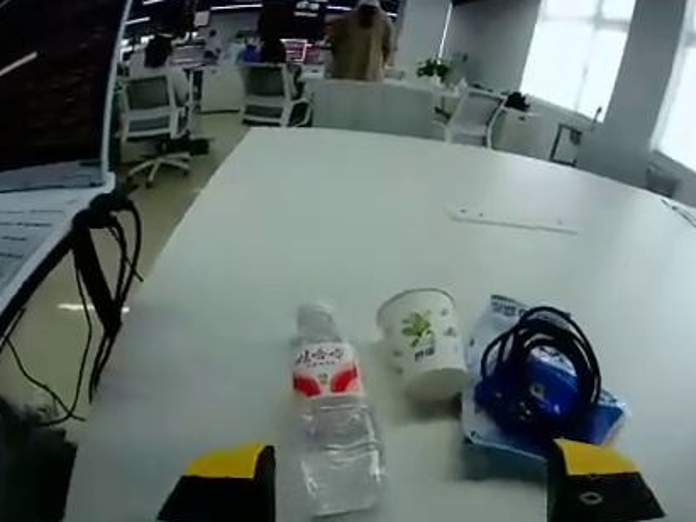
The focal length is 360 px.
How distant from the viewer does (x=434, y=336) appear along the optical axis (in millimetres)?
262

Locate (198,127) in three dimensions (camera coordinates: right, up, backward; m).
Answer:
(-1.917, 1.665, -4.010)

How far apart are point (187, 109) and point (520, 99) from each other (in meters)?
3.103

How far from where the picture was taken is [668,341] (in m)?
0.347

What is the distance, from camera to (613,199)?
3.078ft

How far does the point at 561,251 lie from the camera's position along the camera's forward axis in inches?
21.13

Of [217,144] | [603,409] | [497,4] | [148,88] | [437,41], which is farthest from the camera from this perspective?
[437,41]

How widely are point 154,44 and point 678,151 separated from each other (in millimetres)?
4017

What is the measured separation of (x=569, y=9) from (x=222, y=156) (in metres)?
4.192

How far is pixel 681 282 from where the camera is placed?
20.17 inches

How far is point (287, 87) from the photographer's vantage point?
247.3cm

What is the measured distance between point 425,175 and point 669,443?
0.690 meters

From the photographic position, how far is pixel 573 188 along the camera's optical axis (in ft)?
3.020

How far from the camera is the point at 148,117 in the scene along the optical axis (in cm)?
222.9

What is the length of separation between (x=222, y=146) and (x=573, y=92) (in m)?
3.785

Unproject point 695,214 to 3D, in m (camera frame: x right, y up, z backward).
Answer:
(1.757, 0.303, -1.183)

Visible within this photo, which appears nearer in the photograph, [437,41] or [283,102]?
[283,102]

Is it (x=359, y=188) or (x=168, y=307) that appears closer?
(x=168, y=307)

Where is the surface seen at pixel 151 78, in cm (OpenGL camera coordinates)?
(-144.9, 129.4, -202.6)

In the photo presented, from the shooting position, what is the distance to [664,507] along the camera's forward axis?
157 mm

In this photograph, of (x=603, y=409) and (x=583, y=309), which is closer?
(x=603, y=409)

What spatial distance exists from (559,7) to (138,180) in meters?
4.895

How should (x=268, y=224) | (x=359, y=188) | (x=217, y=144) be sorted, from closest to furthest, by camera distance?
1. (x=268, y=224)
2. (x=359, y=188)
3. (x=217, y=144)
